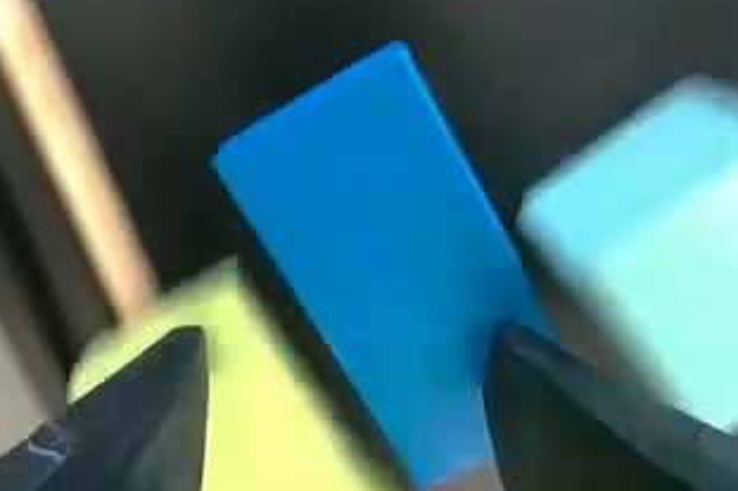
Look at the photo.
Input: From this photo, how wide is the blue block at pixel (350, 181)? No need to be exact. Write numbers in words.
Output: Twenty-eight millimetres
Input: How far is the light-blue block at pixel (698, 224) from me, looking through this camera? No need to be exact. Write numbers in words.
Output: Eighty-nine millimetres
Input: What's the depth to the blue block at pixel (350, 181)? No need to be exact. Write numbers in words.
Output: One hundred millimetres
